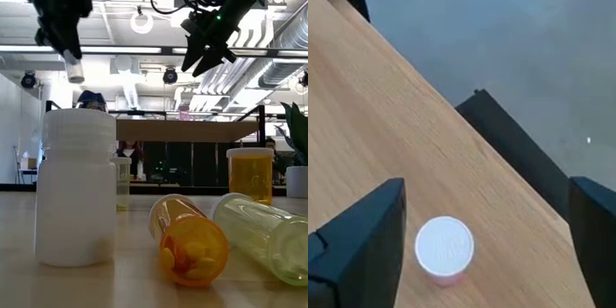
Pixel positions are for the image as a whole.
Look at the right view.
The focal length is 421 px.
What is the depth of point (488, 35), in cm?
155.2
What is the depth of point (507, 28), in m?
1.568
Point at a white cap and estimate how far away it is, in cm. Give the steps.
Position in the image: (445, 247)
Edges: (422, 225), (466, 269)
Span in the image = √((466 − 422)² + (269 − 225)²) = 62 px
True span ≈ 2.7 cm
Depth = focal length × true span / span in the image = 421 × 2.7 / 62 = 18.3 cm
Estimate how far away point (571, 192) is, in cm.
10.3
